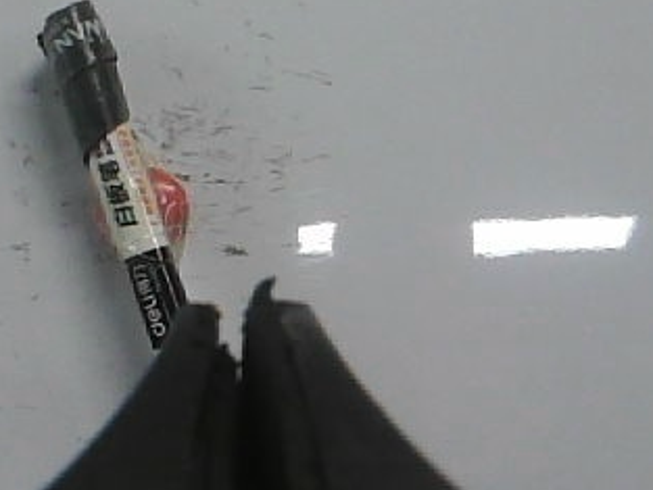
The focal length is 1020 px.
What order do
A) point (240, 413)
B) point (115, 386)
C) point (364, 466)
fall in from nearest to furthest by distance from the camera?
point (364, 466) → point (240, 413) → point (115, 386)

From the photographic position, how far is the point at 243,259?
329 millimetres

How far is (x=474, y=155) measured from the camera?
0.34 metres

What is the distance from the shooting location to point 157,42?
33.1cm

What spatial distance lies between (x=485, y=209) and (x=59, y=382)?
14.6 centimetres

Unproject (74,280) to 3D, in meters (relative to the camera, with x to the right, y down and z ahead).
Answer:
(-0.080, 0.011, 0.324)

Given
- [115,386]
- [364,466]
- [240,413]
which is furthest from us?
[115,386]

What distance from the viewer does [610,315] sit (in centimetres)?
33.7

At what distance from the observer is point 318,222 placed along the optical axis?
33.2 centimetres

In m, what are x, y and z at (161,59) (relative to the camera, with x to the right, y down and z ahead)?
(-0.054, -0.061, 0.331)

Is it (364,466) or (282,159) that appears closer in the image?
(364,466)

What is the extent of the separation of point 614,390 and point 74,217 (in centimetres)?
17.9

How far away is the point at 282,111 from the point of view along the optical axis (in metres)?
0.33

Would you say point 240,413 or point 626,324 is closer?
point 240,413

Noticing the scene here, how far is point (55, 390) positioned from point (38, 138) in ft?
0.26

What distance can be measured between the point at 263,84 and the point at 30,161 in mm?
80

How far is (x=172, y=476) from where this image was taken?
0.08 m

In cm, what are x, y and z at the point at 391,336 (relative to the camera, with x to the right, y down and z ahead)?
(2.0, 2.9, 33.1)

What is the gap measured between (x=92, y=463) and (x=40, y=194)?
9.96 inches

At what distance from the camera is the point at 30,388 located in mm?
320

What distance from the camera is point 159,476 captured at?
0.08 metres

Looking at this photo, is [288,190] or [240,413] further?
[288,190]
